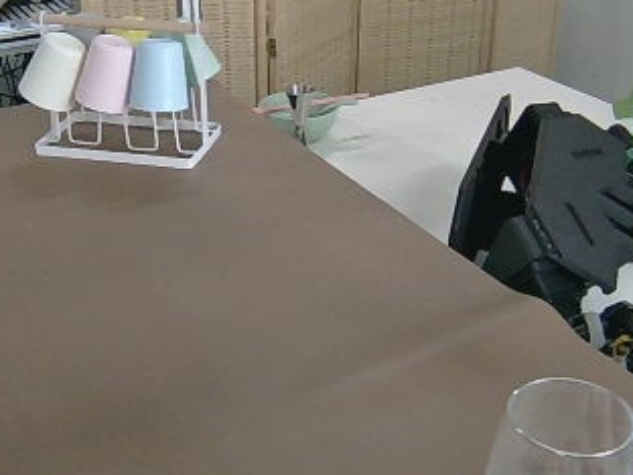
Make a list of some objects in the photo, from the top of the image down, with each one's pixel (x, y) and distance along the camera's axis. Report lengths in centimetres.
1. pastel cup: [47, 82], 120.6 cm
2. pastel cup: [102, 84], 119.0 cm
3. pastel cup: [159, 84], 117.9 cm
4. green bowl: [319, 122], 150.6 cm
5. white cup rack: [197, 134], 131.4 cm

